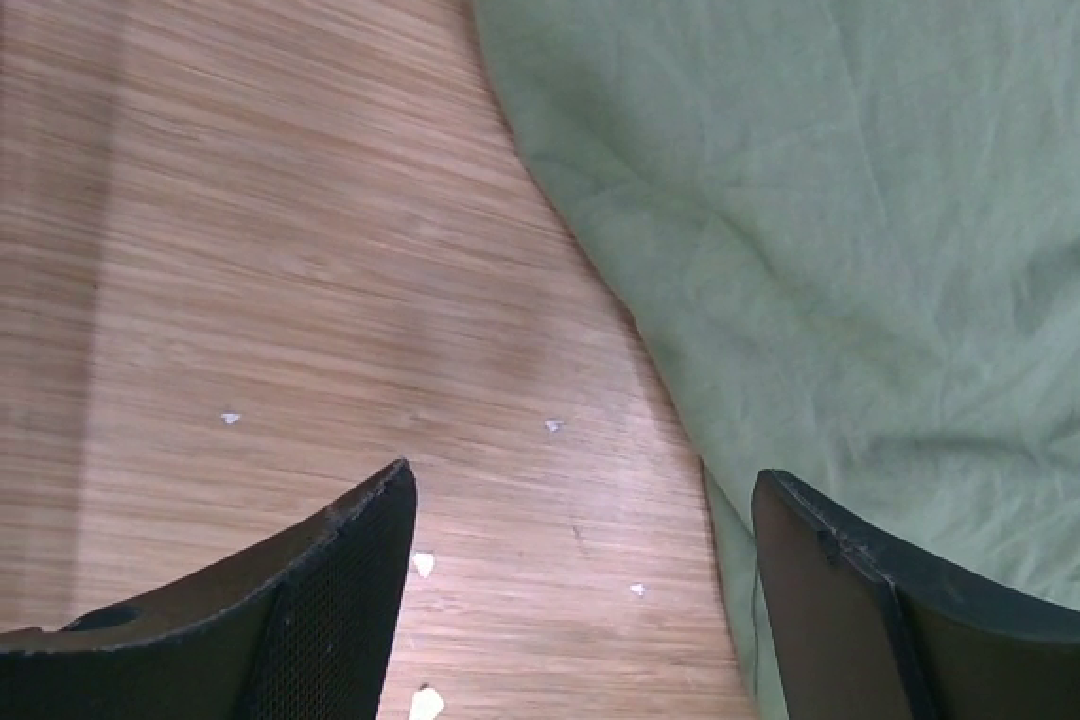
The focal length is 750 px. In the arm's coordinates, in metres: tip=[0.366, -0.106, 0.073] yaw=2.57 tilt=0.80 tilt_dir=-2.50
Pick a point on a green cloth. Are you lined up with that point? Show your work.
Green cloth: at (884, 182)
Spot straight below the gripper: (517, 432)
Offset right in the image: about 0.117 m
Offset up in the image: about 0.073 m
Image right, in the arm's axes = (cos(yaw), sin(yaw)) = (cos(2.57), sin(2.57)) = (-0.841, 0.541)
Image up, in the arm's axes = (-sin(yaw), cos(yaw)) = (-0.541, -0.841)
Move = offset right * image right + offset up * image up = 0.117 * (-0.841, 0.541) + 0.073 * (-0.541, -0.841) = (-0.138, 0.002) m
New position = tip + move = (0.366, -0.106) + (-0.138, 0.002) = (0.228, -0.104) m
Length of the move = sqrt((-0.138)^2 + 0.002^2) = 0.138 m
Lined up (within 0.02 m)? 0.138 >= 0.02, so no
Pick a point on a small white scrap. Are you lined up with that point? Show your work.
Small white scrap: at (426, 702)
Spot straight below the gripper: (517, 432)
Offset right in the image: about -0.027 m
Offset up in the image: about -0.077 m
Image right, in the arm's axes = (cos(yaw), sin(yaw)) = (cos(2.57), sin(2.57)) = (-0.841, 0.541)
Image up, in the arm's axes = (-sin(yaw), cos(yaw)) = (-0.541, -0.841)
Move = offset right * image right + offset up * image up = -0.027 * (-0.841, 0.541) + (-0.077) * (-0.541, -0.841) = (0.064, 0.050) m
New position = tip + move = (0.366, -0.106) + (0.064, 0.050) = (0.430, -0.056) m
Length of the move = sqrt(0.064^2 + 0.050^2) = 0.081 m
Lined up (within 0.02 m)? 0.081 >= 0.02, so no
